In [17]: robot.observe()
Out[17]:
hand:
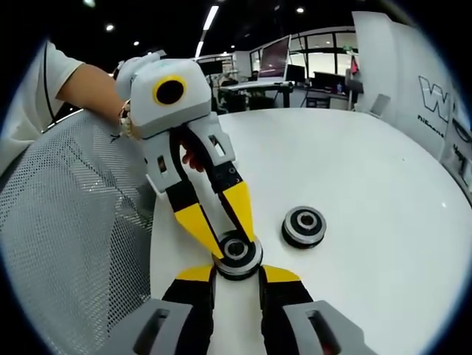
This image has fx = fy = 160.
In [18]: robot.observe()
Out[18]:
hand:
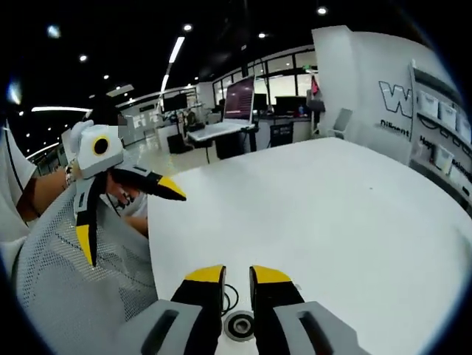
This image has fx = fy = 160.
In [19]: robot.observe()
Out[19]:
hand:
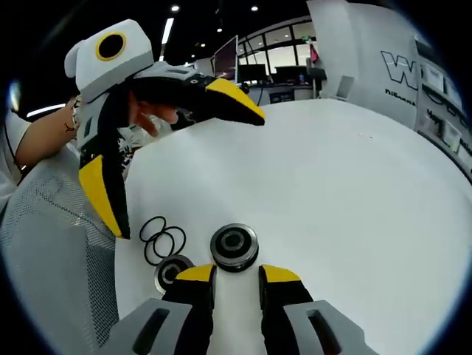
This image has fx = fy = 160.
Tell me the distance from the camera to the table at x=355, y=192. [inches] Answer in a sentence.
In this image, the depth of the table at x=355, y=192 is roughly 6.7 in.
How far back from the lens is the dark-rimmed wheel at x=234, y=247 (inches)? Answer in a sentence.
From the viewpoint of this photo, the dark-rimmed wheel at x=234, y=247 is 4.9 in away.
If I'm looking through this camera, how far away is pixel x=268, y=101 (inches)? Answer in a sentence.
The camera sees pixel x=268, y=101 at a depth of 69.2 in.
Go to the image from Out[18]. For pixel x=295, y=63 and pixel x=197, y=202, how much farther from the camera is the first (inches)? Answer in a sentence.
Measured from the camera, pixel x=295, y=63 sits behind pixel x=197, y=202 by 73.9 in.
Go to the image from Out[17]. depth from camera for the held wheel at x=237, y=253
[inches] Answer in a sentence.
The z-distance from the camera to the held wheel at x=237, y=253 is 4.7 in.
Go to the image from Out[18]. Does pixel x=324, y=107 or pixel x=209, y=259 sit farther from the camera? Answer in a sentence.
Comparing pixel x=209, y=259 and pixel x=324, y=107, the more distant object is pixel x=324, y=107.
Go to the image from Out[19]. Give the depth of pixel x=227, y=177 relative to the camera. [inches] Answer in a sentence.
The range from the camera to pixel x=227, y=177 is 9.3 in.
